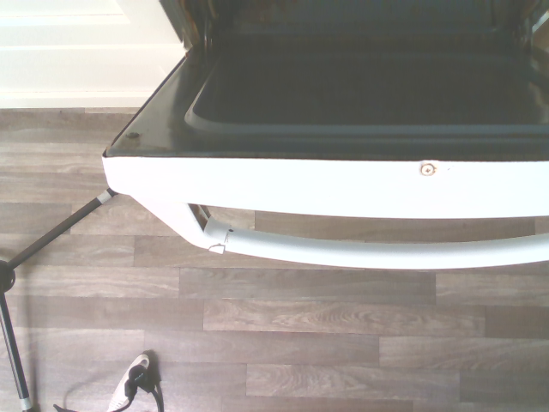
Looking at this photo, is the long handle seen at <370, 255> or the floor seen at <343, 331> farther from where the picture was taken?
The floor is more distant.
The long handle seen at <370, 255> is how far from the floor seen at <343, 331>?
I get 678mm.
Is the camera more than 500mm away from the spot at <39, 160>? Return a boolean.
true
